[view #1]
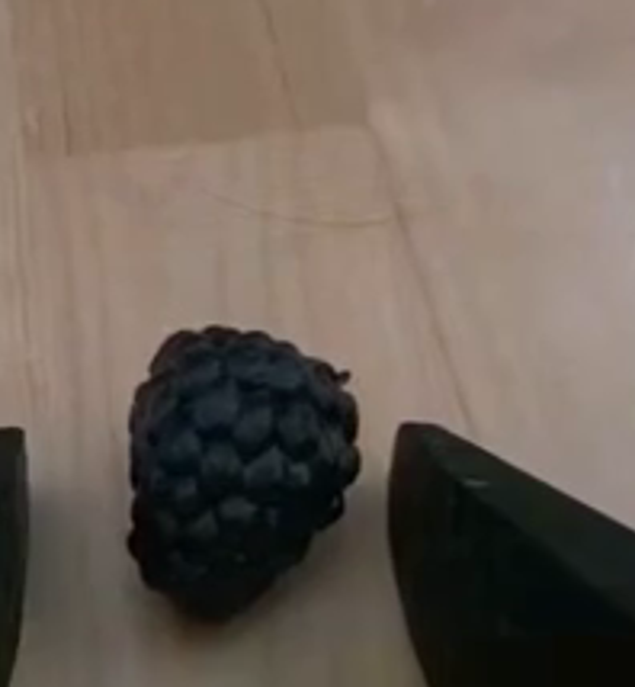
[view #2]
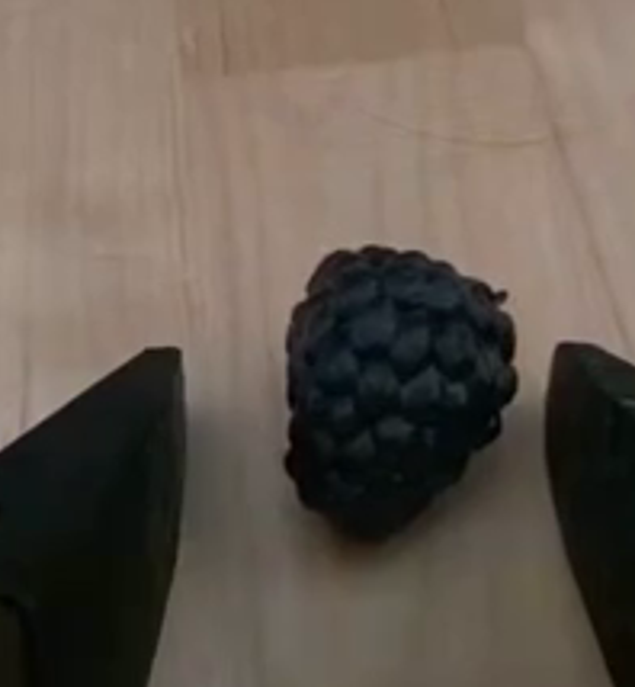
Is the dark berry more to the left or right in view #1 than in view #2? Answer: Left
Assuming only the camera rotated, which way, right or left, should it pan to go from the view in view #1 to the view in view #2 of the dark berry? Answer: Left
